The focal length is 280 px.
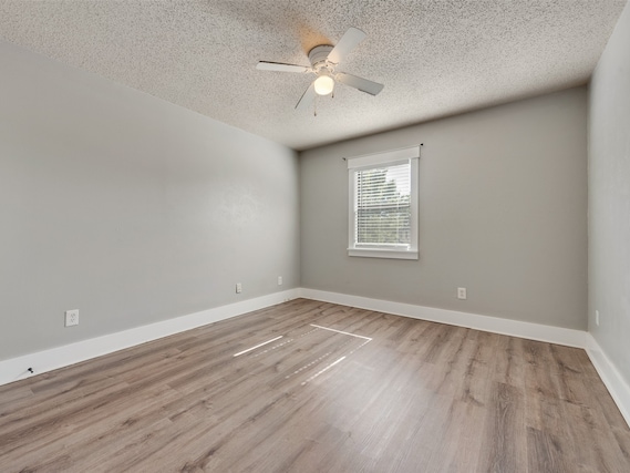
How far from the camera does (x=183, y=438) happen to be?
1.46 meters

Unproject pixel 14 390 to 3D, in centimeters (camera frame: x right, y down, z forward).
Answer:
(-205, 105, 183)

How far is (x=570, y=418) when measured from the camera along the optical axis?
1.72 meters

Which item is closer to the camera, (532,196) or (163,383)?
(163,383)

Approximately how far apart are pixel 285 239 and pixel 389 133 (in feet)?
7.05

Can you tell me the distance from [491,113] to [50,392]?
4.64m

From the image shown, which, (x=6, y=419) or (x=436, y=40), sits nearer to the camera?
(x=6, y=419)

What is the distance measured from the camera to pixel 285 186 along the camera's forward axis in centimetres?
449

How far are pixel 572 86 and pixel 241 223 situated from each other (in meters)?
3.77

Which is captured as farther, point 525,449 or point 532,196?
point 532,196

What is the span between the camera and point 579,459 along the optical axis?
141 centimetres

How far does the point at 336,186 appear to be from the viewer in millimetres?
4389

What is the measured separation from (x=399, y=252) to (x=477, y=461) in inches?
102

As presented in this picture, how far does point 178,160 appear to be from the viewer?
3.03 metres

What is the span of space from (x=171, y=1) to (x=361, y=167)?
2.94 metres

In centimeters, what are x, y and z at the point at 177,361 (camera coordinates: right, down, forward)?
(-116, 105, 233)

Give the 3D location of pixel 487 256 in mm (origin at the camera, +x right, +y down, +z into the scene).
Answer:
(1893, 220, 3237)

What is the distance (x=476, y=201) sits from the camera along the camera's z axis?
10.8 feet

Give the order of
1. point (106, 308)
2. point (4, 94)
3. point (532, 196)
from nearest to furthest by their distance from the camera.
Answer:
1. point (4, 94)
2. point (106, 308)
3. point (532, 196)

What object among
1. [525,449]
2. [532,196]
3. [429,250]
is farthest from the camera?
[429,250]

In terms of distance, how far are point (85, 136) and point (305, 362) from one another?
2672mm

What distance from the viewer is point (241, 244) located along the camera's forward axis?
12.4 ft

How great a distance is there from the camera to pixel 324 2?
5.63 ft
